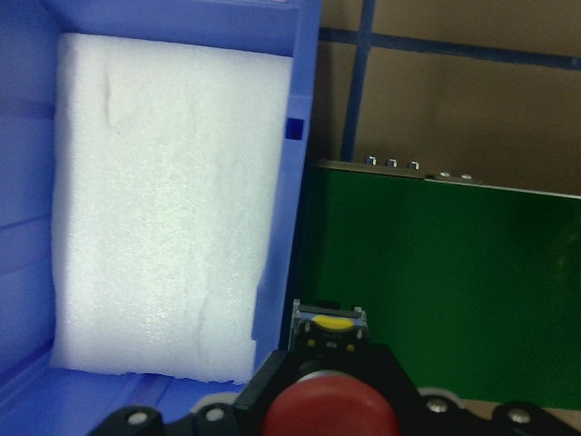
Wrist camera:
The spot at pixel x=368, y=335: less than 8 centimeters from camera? no
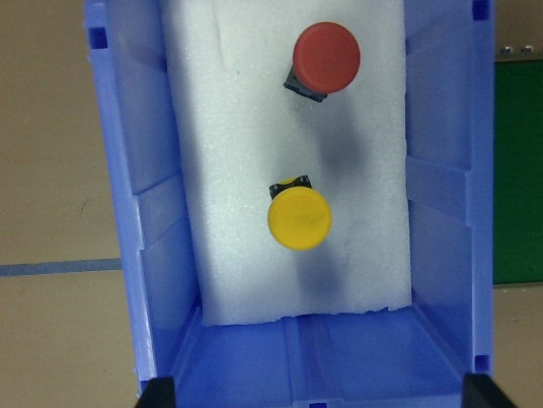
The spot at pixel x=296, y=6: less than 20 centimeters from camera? no
